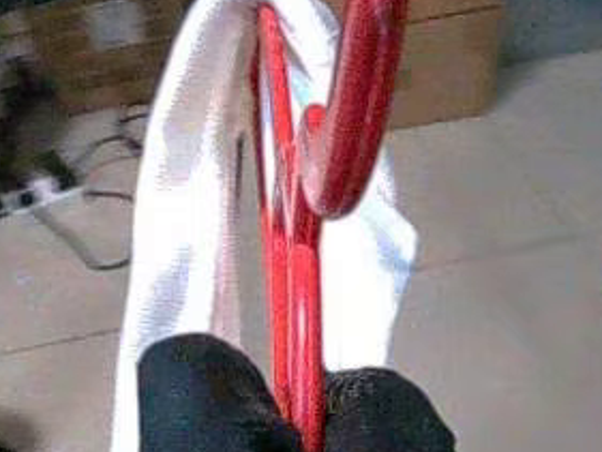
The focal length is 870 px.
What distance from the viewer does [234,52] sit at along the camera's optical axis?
0.159m

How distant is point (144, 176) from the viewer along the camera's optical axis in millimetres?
158

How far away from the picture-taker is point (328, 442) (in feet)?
0.257

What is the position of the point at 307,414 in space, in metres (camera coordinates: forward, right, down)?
(0.082, 0.000, 0.018)

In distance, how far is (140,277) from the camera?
0.154 m

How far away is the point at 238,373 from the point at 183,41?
0.094 meters

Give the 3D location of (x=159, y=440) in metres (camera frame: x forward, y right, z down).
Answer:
(0.072, -0.012, 0.018)

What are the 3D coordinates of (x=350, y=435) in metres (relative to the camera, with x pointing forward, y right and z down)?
(0.076, 0.004, 0.019)

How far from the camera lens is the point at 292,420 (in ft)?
0.273

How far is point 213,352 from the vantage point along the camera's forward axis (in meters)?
0.085

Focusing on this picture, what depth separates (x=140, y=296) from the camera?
0.153 meters

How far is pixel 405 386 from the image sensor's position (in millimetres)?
85

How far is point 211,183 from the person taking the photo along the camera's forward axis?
0.501 ft
